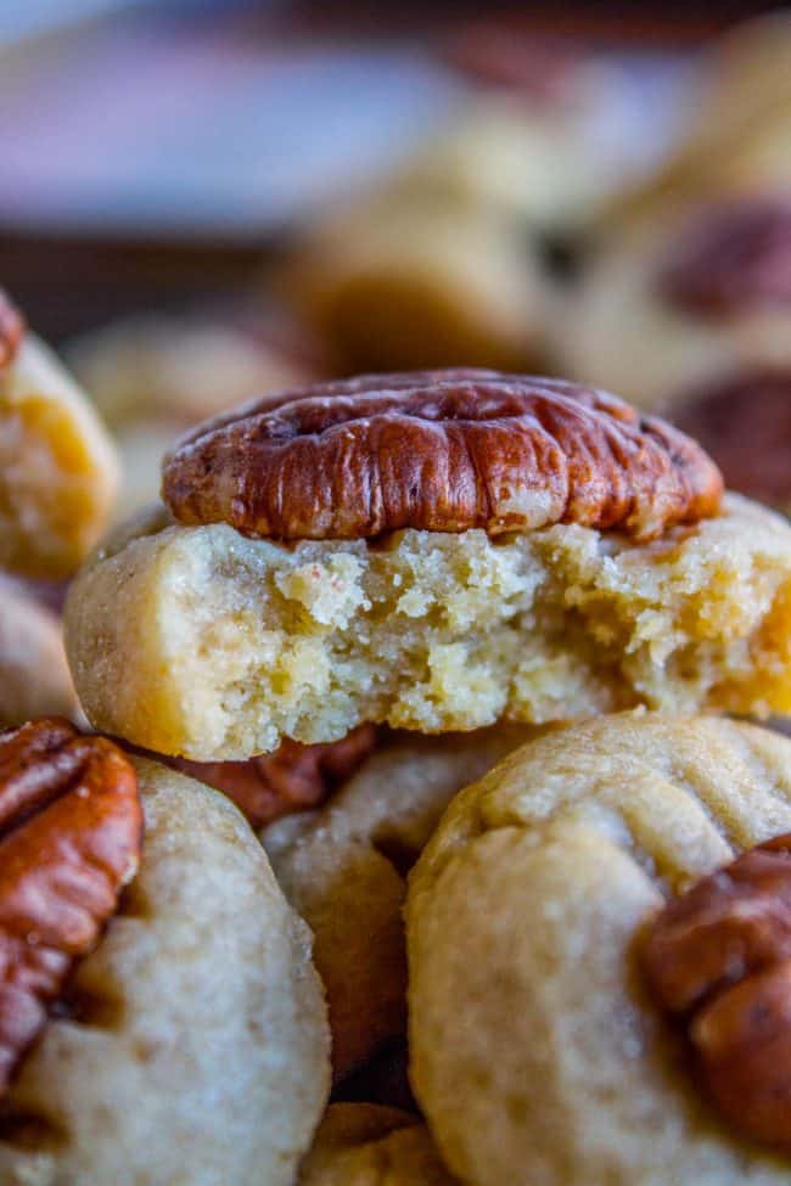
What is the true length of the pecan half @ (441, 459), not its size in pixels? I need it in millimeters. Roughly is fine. close to 30 millimeters
